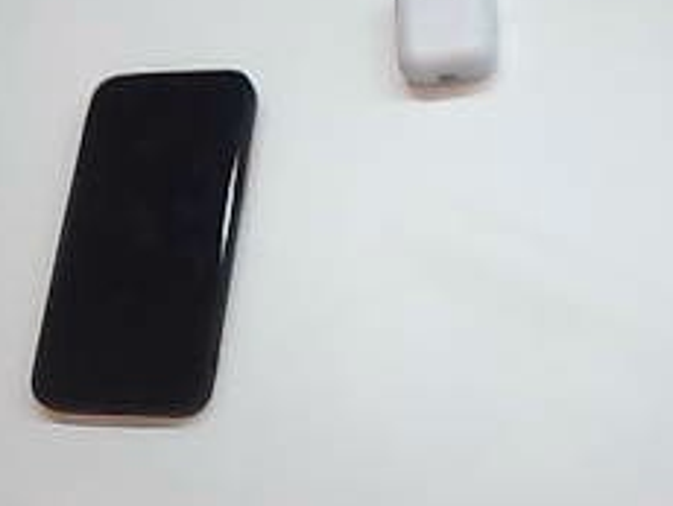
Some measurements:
Q1. how big is the phone at pixel (150, 241) lengthwise
A1. Approx. 16.4 centimetres.

